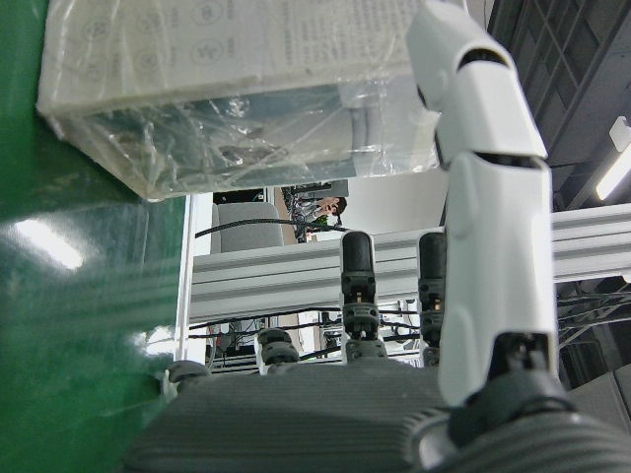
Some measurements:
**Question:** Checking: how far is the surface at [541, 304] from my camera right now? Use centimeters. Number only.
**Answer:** 7.6

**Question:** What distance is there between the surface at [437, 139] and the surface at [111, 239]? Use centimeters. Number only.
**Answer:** 14.5

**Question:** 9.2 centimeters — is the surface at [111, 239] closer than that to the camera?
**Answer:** no

